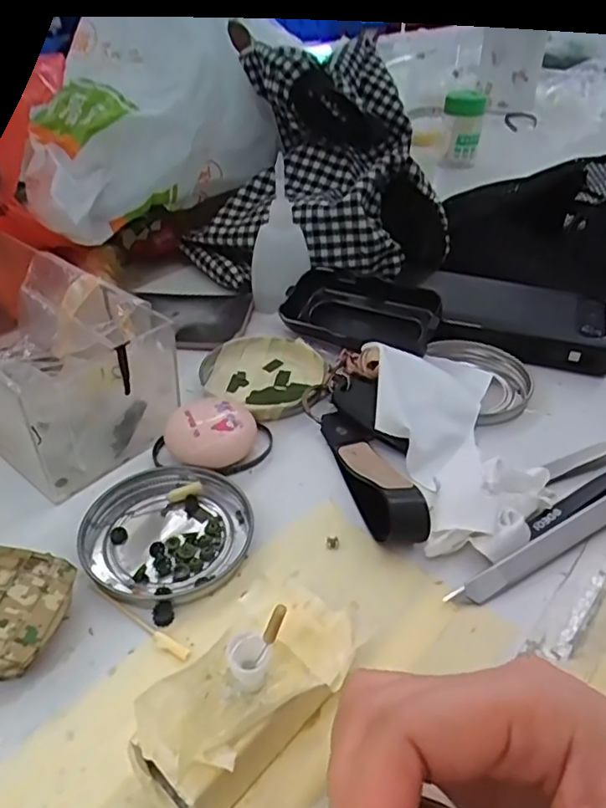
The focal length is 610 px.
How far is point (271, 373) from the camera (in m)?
0.392
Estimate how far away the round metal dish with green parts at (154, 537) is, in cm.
29.5
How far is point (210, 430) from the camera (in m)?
0.323
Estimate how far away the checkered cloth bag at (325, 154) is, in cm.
50.5
